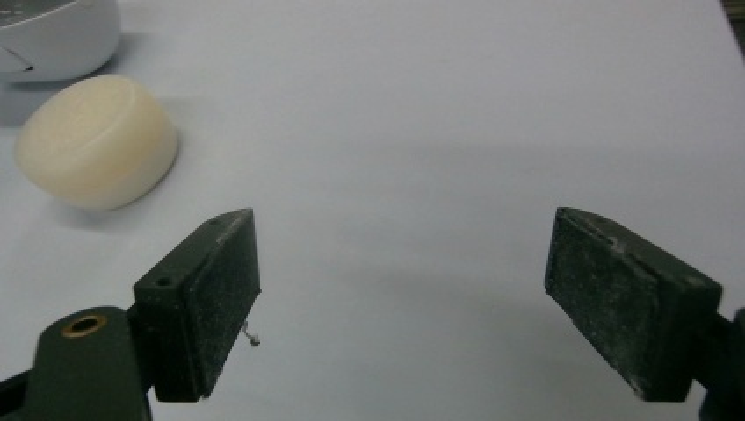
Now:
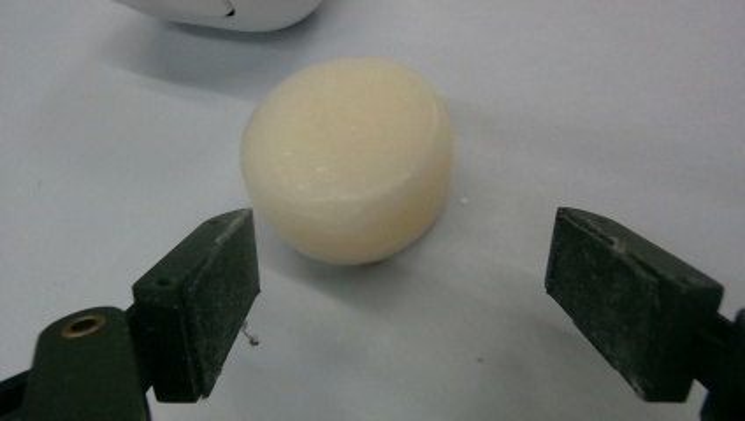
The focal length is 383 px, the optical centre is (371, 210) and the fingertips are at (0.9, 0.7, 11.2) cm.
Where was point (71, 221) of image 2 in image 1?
out of view
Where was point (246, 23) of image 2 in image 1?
[53, 74]
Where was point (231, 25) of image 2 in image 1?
[38, 77]
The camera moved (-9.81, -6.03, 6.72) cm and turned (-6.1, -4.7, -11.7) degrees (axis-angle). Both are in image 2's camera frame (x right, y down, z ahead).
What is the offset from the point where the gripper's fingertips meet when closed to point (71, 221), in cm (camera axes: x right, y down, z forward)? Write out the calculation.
Match in image 1: out of view, so can't triangulate
Estimated depth ≈ 16.2 cm
Right of the camera ≈ -12.9 cm
Down from the camera ≈ 0.5 cm
From the fingertips = (right, down, depth) − fingertips = (-12.9, 0.5, 16.2) − (0.9, 0.7, 11.2) = (-13.8, -0.2, 5.0) cm
If I closed now, would that point be between the fingertips? no
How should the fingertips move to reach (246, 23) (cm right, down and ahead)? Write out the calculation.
Match in image 1: (53, 74)
Lens distortion: small
Corrected for the turn = (53, 74) rotated by (6.1, 4.7, 11.7) degrees = (125, -23)
Parallax in x = 125 − 246 = -121 px
Pixels from centre = 125 − 371 = -246 px
Depth = (focal length × move right − pixels from centre × move ahead) ÷ parallax = (383 × (-9.81) − (-246) × 6.72) ÷ (-121) = (-3757.23 − (-1653.12)) ÷ (-121) = -2104.11 ÷ (-121) = 17.4 cm
Right of the camera = (x − centre x) × depth ÷ focal length = (246 − 371) × 17.4 ÷ 383 = -5.7 cm
Down from the camera = (y − centre y) × depth ÷ focal length = (23 − 210) × 17.4 ÷ 383 = -8.5 cm
From the fingertips = (right, down, depth) − fingertips = (-5.7, -8.5, 17.4) − (0.9, 0.7, 11.2) = (-6.6, -9.2, 6.2) cm
If I closed now, would that point be between the fingertips? no
